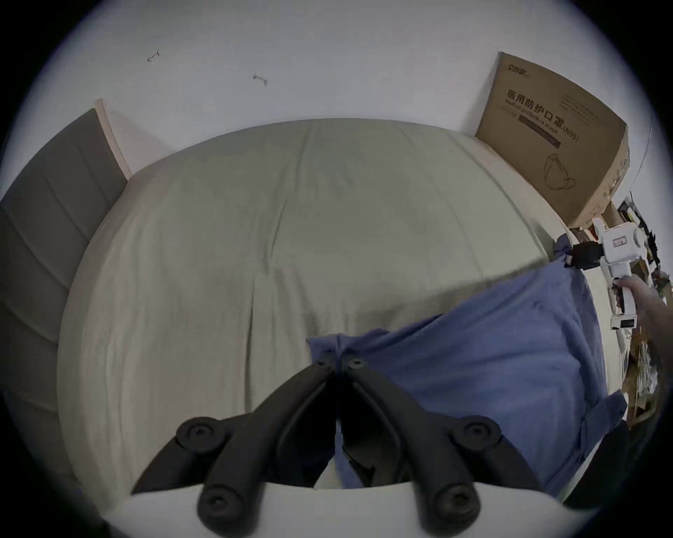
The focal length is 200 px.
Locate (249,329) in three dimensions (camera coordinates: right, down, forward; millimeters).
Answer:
(-85, 58, 178)

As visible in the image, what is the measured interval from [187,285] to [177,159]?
53.1cm

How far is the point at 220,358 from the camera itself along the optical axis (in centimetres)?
15.9

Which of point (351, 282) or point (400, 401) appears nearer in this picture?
point (400, 401)

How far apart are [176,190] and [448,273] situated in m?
0.524

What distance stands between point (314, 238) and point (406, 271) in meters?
0.117

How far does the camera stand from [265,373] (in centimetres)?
15.7

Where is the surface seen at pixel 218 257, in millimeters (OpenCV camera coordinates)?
(-150, -16, 224)

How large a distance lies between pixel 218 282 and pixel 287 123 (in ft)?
1.895

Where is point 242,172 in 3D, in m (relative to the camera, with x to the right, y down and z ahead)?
(-0.187, -0.194, 0.336)

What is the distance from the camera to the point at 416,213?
0.277m

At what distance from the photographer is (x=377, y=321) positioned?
0.188 meters

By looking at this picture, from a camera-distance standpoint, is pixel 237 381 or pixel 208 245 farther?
pixel 208 245

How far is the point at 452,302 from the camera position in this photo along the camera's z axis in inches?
7.85

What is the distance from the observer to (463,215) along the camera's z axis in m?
0.284

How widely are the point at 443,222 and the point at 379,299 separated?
0.558 ft

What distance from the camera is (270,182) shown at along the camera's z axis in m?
0.312

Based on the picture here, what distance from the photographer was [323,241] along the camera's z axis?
0.788 feet

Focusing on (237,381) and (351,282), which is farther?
(351,282)

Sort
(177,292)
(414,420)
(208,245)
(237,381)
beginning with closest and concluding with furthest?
(414,420) → (237,381) → (177,292) → (208,245)

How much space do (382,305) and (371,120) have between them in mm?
650

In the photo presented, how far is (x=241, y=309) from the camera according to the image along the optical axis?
189 millimetres

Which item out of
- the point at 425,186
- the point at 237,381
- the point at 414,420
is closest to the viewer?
the point at 414,420
